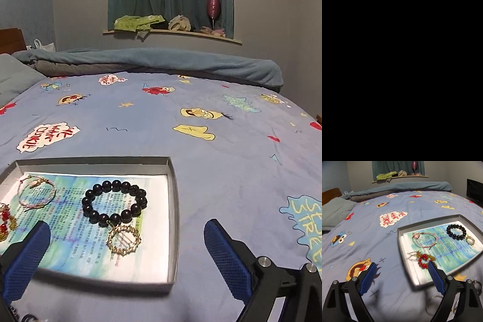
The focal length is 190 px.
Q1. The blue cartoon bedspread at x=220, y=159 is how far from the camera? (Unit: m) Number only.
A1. 0.356

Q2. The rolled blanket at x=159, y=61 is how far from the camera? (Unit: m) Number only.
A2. 1.041

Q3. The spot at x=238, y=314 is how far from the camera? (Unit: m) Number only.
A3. 0.133

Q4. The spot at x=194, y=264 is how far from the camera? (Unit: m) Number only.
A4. 0.185

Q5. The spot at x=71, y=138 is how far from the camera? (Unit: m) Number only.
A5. 0.407

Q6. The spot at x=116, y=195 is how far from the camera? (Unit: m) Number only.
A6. 0.271

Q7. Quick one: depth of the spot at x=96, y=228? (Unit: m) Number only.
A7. 0.220

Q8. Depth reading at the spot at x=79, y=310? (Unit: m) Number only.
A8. 0.134

